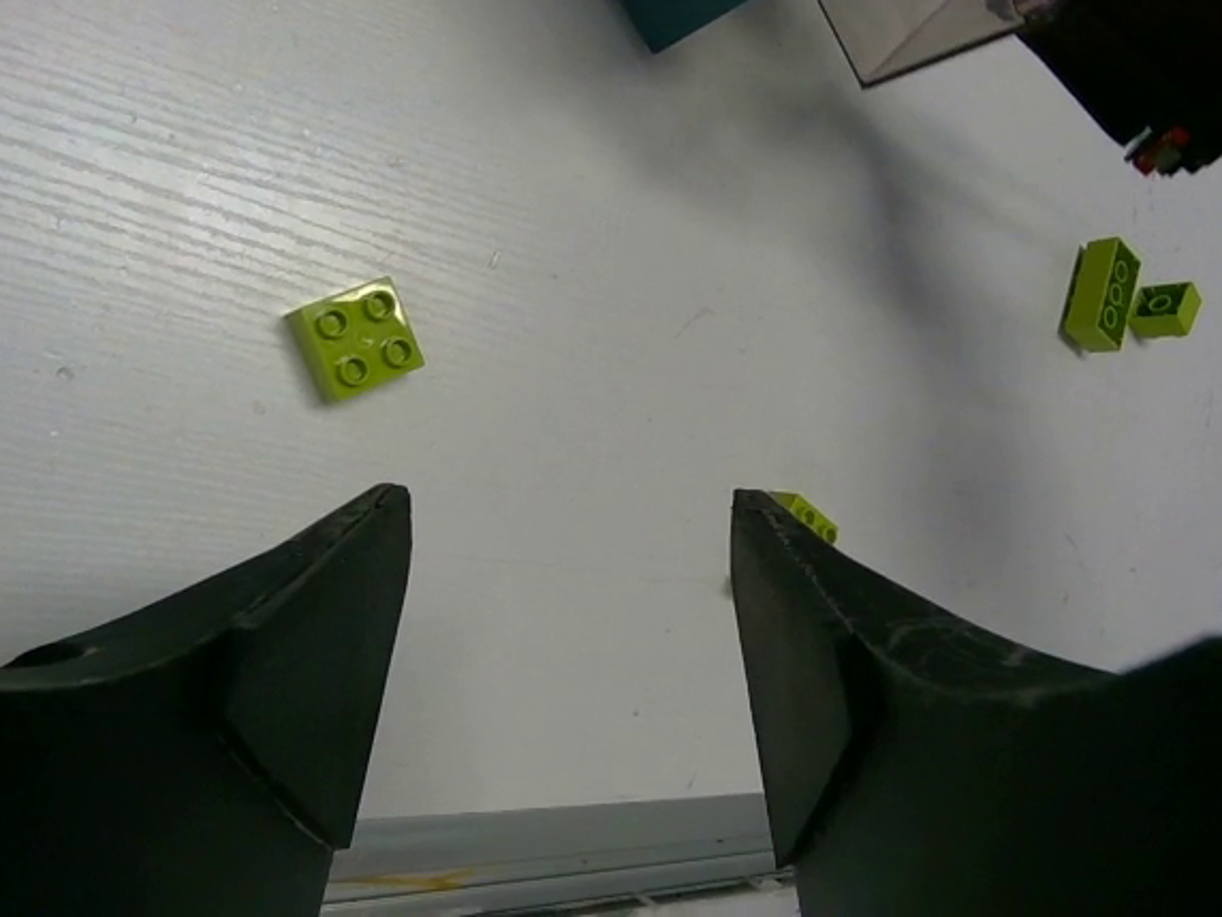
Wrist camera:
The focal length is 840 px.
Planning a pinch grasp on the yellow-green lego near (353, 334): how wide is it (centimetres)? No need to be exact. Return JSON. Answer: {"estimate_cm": 3}
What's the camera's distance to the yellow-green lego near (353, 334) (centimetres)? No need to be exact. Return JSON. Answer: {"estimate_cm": 27}
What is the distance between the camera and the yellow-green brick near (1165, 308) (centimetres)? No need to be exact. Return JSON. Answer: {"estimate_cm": 55}
